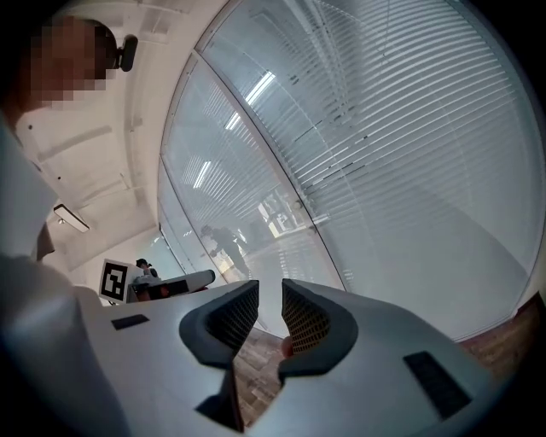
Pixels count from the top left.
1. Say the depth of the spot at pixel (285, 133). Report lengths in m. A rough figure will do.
approximately 0.39 metres
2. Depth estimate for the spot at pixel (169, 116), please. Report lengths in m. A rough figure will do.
approximately 0.76 metres
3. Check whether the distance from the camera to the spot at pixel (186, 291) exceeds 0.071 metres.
yep
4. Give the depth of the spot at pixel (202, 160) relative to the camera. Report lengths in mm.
approximately 687 millimetres
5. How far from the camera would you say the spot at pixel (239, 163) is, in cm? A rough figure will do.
approximately 55 centimetres
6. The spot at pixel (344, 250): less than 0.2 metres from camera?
nope
